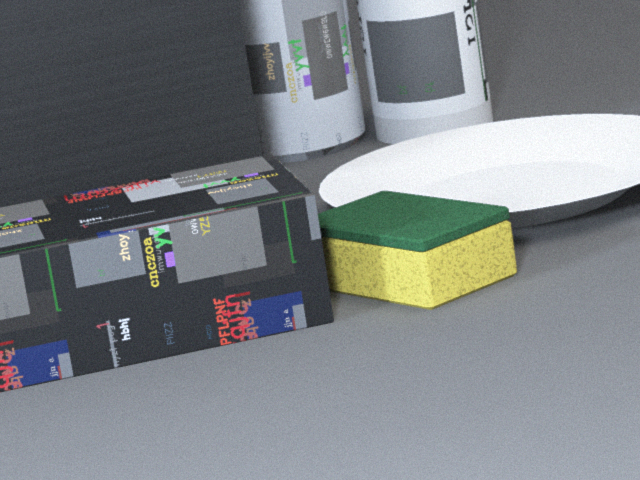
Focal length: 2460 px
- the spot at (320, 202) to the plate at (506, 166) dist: 0.10m
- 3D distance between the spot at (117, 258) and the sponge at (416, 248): 0.13m
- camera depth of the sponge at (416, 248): 1.09m
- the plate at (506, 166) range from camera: 1.32m
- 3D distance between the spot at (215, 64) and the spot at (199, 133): 0.04m
